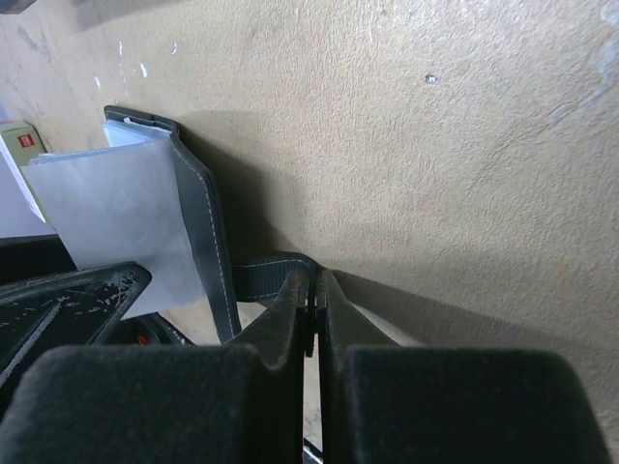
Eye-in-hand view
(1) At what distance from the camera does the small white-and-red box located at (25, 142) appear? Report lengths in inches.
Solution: 16.3 inches
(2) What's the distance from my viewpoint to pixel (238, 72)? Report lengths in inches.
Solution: 5.3 inches
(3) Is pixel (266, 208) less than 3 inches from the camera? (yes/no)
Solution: no
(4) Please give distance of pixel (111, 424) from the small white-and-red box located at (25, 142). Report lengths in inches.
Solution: 19.9 inches
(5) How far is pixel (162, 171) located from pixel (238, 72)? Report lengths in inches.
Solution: 2.4 inches
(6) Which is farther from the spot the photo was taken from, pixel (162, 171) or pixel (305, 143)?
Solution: pixel (162, 171)
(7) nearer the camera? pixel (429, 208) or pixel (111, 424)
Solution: pixel (111, 424)
